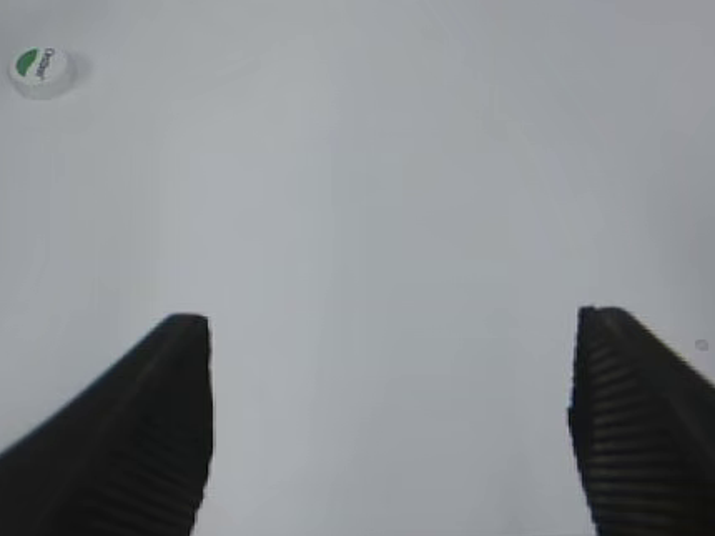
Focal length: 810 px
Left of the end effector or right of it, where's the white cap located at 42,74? left
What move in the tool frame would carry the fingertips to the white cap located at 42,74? left: 18.6 cm; down: 4.7 cm; forward: 33.9 cm
